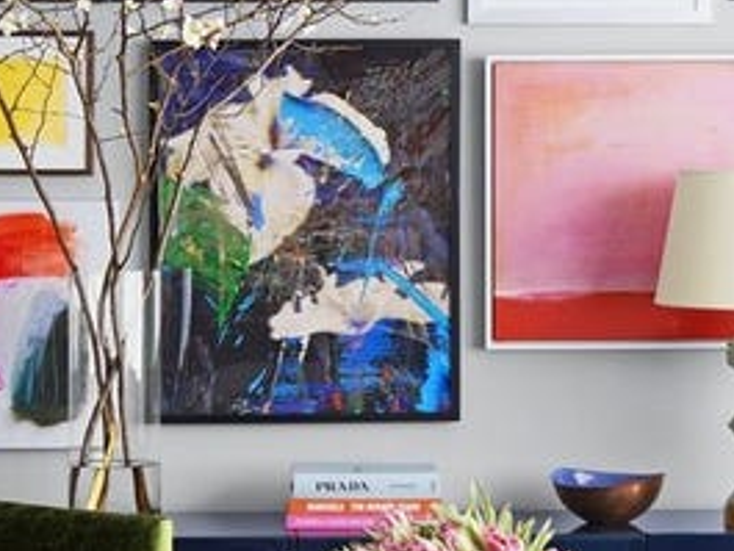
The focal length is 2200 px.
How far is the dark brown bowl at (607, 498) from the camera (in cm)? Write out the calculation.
Edge pixels: (550, 480), (663, 485)
Real size ≈ 20.1 cm
Apparent size = √((663 − 550)² + (485 − 480)²) = 113 px
Depth = focal length × real size / apparent size = 2200 × 20.1 / 113 = 391.3 cm
